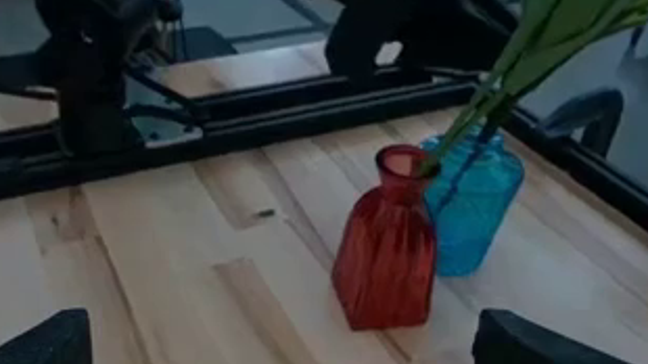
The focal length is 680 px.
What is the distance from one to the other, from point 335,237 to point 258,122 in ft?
0.49

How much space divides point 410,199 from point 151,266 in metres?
0.18

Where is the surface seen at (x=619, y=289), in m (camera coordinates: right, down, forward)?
(0.198, 0.074, 0.490)

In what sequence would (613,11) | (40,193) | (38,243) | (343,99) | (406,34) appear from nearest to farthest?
(613,11) < (406,34) < (38,243) < (40,193) < (343,99)

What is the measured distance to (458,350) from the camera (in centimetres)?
42.6

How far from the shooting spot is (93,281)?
435 mm

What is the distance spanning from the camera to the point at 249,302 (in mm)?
438

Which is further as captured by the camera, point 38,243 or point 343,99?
point 343,99

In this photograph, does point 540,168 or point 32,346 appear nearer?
point 32,346

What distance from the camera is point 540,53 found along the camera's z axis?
0.33 meters

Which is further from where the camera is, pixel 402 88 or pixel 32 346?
pixel 402 88

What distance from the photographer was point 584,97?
0.63 m

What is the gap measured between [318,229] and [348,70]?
0.16 meters

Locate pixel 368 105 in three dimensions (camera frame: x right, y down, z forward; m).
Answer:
(0.038, -0.069, 0.641)

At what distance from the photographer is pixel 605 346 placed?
1.453ft

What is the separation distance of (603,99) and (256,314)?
38.0 cm

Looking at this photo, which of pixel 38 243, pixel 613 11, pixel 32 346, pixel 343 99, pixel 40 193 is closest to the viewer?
pixel 32 346

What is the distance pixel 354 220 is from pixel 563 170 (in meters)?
0.26

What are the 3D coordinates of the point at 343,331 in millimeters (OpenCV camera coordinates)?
(11, 94, 427)

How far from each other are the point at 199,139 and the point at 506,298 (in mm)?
268

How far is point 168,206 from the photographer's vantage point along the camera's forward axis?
510 millimetres

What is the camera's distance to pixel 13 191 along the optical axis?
498 mm

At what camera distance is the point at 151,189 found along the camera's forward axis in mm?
526
